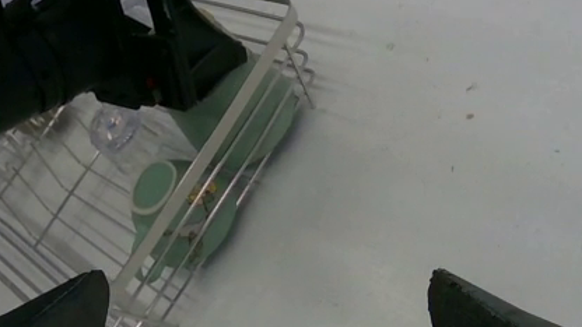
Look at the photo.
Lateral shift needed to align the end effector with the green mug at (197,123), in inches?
2 inches left
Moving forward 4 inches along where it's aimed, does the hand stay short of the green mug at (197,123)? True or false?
true
